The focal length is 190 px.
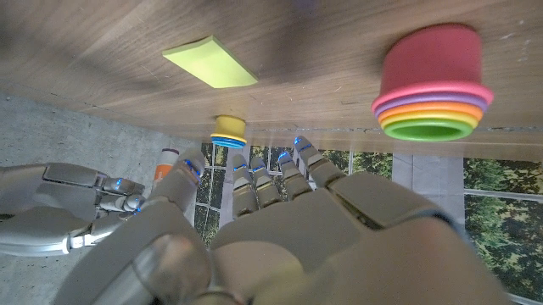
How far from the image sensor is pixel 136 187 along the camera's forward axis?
0.812 ft

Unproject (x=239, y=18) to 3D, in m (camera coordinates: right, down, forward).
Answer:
(-0.021, -0.098, 0.146)

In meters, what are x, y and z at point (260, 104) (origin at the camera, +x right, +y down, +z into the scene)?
(-0.011, -0.082, 0.325)

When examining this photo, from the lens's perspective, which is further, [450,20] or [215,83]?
[215,83]

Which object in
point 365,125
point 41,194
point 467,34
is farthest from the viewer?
point 365,125

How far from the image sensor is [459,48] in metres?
0.12

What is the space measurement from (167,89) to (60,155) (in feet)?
2.13

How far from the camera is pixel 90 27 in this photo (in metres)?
0.19

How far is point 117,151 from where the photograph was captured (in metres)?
0.79

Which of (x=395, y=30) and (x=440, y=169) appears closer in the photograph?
(x=395, y=30)

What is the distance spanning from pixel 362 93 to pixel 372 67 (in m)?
0.06

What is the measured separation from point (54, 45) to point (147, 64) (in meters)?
0.11

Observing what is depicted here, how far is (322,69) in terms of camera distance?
0.19 meters

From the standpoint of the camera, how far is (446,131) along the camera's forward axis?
143 mm

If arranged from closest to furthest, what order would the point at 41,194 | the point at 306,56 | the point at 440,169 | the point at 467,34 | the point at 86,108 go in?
the point at 467,34 < the point at 306,56 < the point at 41,194 < the point at 440,169 < the point at 86,108

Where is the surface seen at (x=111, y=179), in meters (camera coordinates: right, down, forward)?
(-0.208, 0.027, 0.254)

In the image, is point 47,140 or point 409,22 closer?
point 409,22

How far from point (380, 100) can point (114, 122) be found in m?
0.96

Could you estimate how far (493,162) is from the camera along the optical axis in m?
0.45

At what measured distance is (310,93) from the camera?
0.25m

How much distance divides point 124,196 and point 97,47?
166mm

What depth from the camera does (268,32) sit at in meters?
0.16

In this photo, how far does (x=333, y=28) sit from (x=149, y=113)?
556mm
